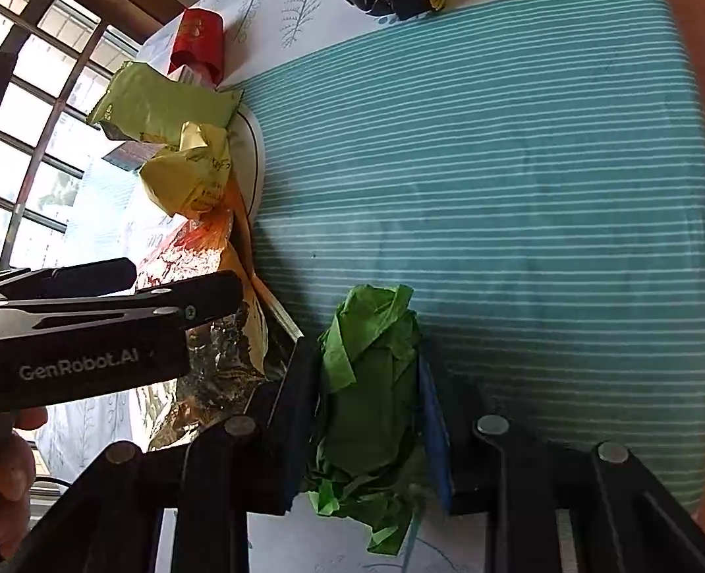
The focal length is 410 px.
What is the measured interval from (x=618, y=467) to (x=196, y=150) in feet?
0.744

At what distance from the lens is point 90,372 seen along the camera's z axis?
9.0 cm

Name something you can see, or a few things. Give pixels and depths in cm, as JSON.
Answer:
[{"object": "green wad", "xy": [369, 386], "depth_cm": 10.8}]

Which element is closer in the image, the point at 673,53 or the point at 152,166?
the point at 673,53

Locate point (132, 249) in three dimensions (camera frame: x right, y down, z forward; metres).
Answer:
(-0.185, -0.026, 0.305)

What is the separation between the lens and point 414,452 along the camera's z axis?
0.377ft

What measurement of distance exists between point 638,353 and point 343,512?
0.105m

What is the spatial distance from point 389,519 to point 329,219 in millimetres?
131

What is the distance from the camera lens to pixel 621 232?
115mm

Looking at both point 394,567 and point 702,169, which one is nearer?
point 702,169

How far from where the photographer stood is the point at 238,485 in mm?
72

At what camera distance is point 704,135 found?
9.9 cm

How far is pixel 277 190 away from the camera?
0.215 meters

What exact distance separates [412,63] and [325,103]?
5.4 cm

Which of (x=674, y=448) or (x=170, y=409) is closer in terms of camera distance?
(x=674, y=448)

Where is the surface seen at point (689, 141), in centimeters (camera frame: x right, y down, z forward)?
(12.3, -4.8, 10.2)

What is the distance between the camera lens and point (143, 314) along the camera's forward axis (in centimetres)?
10.8

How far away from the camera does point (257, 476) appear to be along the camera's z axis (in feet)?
0.247
